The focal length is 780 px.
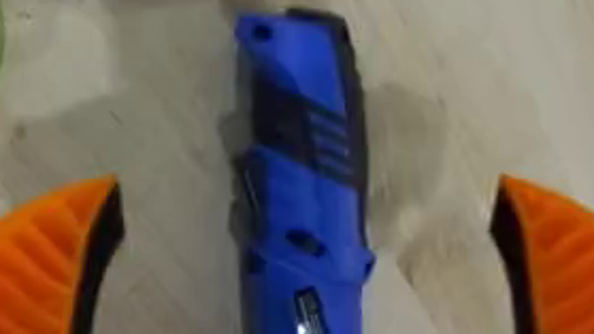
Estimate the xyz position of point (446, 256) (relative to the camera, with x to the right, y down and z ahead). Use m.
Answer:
(0.068, 0.041, 0.358)

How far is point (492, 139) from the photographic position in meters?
0.34

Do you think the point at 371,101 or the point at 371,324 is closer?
the point at 371,101

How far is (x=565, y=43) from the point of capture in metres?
0.33

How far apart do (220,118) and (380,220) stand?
0.09m

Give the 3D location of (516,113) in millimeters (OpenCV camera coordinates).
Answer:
(95, -23, 338)

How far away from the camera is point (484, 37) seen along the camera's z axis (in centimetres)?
31.8

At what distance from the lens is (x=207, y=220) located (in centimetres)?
31.5

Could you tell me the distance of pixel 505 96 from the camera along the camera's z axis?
332 mm

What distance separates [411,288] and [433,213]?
0.04 metres

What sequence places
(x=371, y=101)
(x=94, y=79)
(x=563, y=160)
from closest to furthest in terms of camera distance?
(x=94, y=79), (x=371, y=101), (x=563, y=160)

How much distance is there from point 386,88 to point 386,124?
16 mm

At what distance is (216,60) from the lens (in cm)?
28.8

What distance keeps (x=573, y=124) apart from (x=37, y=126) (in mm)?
228

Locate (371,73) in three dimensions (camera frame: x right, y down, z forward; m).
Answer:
(0.029, -0.037, 0.309)

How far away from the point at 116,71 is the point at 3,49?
1.51 inches

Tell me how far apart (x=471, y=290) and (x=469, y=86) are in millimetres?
104

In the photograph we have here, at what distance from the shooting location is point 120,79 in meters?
0.28

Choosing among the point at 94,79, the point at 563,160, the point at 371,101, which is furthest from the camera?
the point at 563,160

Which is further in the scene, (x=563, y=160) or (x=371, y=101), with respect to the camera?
(x=563, y=160)

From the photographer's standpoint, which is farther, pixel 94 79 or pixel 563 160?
pixel 563 160

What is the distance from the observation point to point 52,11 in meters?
0.26

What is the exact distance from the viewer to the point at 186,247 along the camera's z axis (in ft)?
1.04
